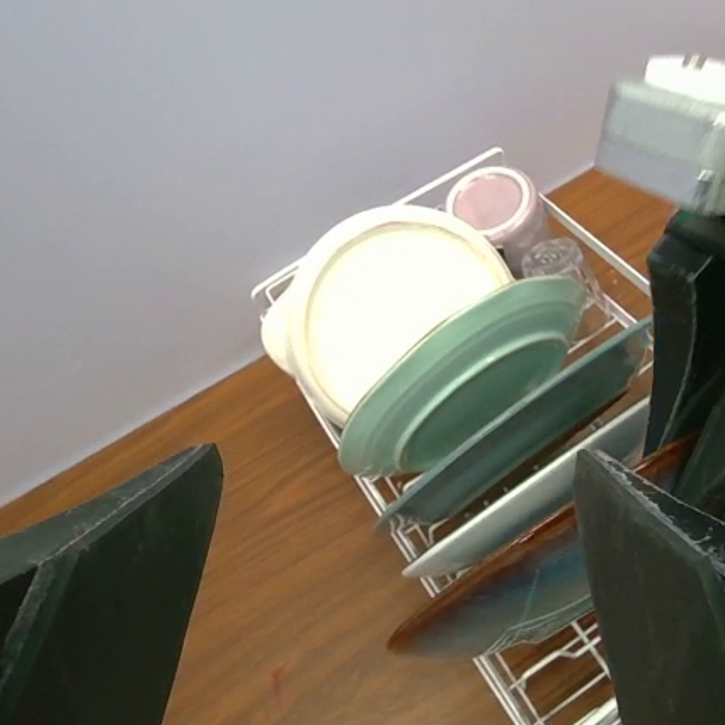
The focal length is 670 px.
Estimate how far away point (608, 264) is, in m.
0.661
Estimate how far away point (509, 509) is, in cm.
31.5
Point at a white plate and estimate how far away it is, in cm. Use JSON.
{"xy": [543, 492], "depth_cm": 31.5}
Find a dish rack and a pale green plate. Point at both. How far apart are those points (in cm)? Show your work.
Dish rack: pixel (553, 691), depth ~ 46.0 cm
Pale green plate: pixel (497, 348), depth ~ 37.9 cm
Offset across the image ~ 24.4 cm
Depth offset = 46.0 - 37.9 = 8.1 cm
Distance = sqrt(offset across the image**2 + depth offset**2) = sqrt(24.4**2 + 8.1**2) = 25.7 cm
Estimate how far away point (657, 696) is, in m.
0.095
